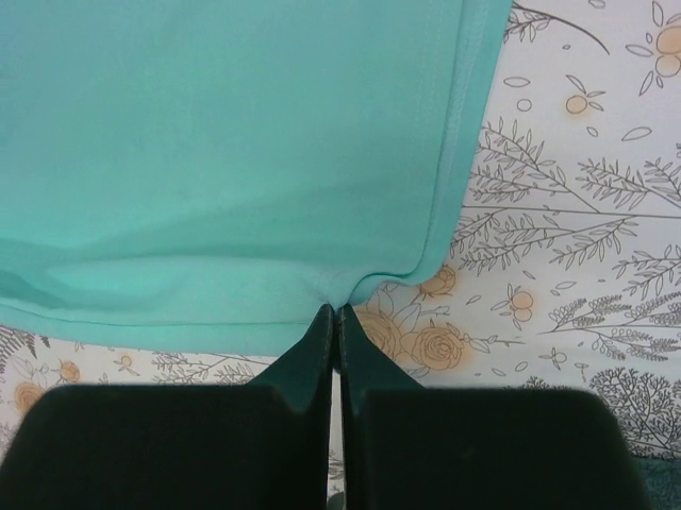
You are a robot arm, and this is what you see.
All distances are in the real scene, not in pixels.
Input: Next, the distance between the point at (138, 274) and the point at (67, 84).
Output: 124 mm
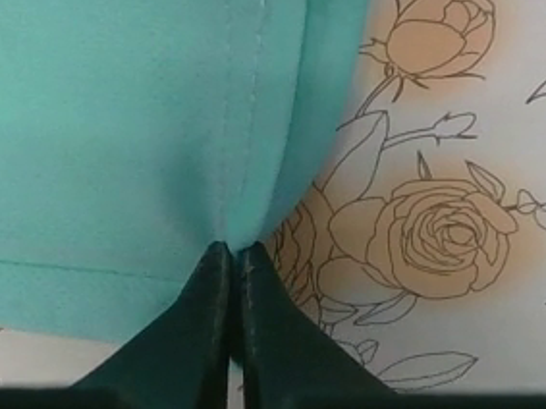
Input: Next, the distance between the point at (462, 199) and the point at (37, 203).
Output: 83 mm
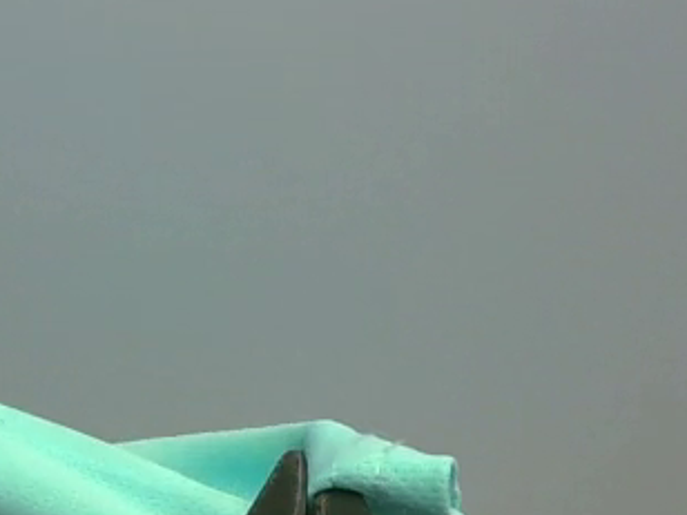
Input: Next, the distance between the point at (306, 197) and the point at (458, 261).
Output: 96 mm
